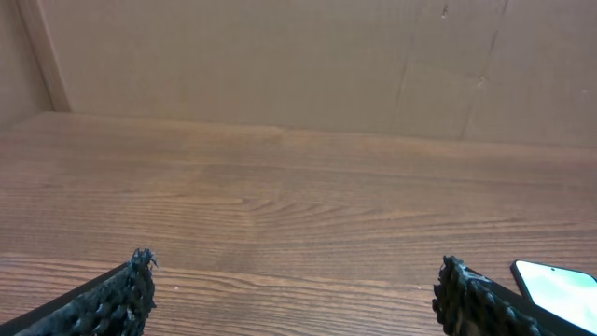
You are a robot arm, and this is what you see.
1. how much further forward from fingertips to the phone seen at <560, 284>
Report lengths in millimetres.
The phone seen at <560, 284> is 147 millimetres ahead.
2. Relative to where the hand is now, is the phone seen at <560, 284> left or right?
From what I can see, right.
